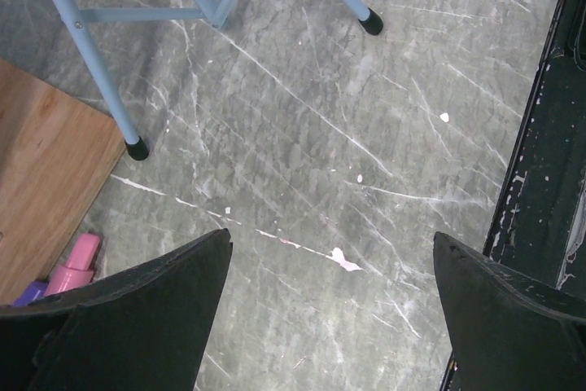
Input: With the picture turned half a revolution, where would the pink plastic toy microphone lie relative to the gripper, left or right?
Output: right
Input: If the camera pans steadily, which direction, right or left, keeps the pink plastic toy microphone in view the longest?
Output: left
